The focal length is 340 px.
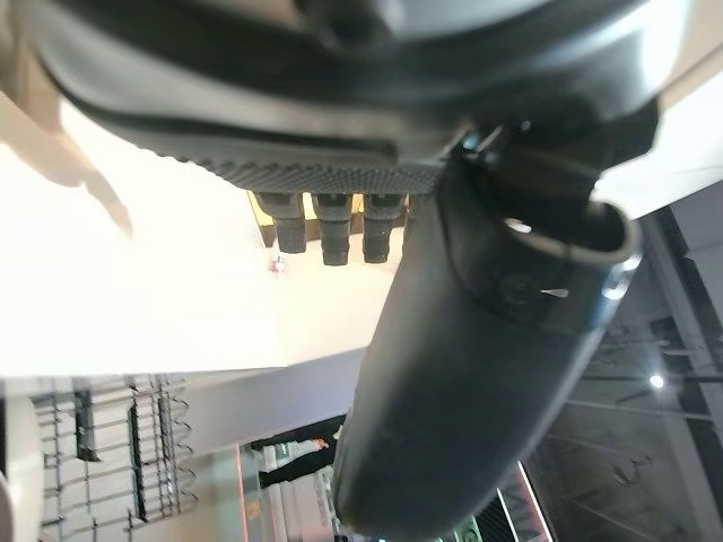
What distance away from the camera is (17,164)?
0.107 metres

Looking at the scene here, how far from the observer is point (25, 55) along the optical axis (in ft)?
0.354

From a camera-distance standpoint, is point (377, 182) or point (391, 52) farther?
point (377, 182)

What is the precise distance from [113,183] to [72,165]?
3.6 cm

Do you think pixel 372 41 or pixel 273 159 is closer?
pixel 372 41

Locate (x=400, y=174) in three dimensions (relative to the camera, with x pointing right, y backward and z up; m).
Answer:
(0.005, -0.067, 0.022)

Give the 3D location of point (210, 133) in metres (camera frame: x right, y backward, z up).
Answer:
(-0.027, -0.056, 0.024)

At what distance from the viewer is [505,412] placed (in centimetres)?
7.0

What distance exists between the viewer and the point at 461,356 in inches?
2.58

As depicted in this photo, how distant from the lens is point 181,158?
0.208ft

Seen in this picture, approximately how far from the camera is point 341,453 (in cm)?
10.3

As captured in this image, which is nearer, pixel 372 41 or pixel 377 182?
pixel 372 41

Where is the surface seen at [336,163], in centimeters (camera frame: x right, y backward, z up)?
(-0.7, -6.3, 2.2)

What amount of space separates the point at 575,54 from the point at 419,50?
0.066ft

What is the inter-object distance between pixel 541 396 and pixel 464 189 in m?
0.042

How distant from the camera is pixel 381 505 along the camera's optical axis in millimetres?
95

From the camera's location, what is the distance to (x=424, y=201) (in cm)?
6.9

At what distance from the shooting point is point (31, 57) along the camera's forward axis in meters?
0.110

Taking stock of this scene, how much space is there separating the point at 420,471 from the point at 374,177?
0.070 m

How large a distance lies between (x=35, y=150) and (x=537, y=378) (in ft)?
0.549

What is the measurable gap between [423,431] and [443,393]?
0.043 ft
